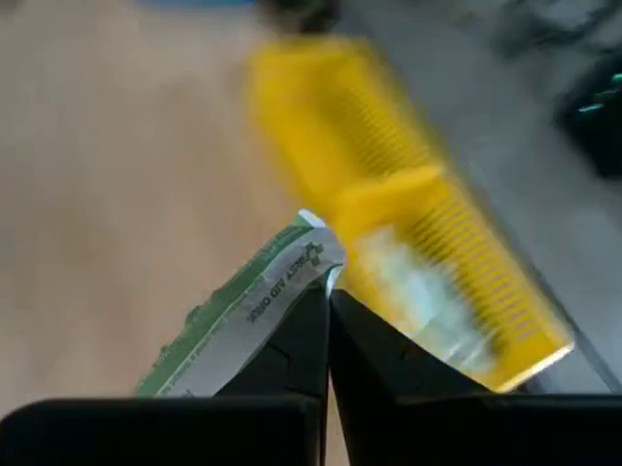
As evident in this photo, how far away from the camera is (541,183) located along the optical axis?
2.052 m

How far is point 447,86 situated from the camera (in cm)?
222.2

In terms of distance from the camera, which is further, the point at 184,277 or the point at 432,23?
the point at 432,23

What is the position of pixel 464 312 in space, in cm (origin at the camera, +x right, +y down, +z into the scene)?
(11.3, 5.9, 31.6)

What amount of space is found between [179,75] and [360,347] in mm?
356

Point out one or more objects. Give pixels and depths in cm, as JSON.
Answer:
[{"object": "green-white strip packet", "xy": [245, 311], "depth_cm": 10.8}]

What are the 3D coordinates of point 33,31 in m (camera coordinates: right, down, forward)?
(-0.229, -0.166, 0.332)

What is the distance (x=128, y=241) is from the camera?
0.880 feet

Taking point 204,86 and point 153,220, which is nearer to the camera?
point 153,220

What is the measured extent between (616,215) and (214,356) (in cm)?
254.3

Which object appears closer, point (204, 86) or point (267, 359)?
point (267, 359)

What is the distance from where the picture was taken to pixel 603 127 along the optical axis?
7.399 feet

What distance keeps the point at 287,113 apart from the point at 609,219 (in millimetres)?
2314

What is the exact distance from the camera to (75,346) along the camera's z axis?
8.83 inches

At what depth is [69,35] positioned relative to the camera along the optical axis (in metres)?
0.345

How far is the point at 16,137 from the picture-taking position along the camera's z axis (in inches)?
10.91

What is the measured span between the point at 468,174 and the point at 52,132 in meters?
1.830

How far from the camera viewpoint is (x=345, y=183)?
1.195 ft
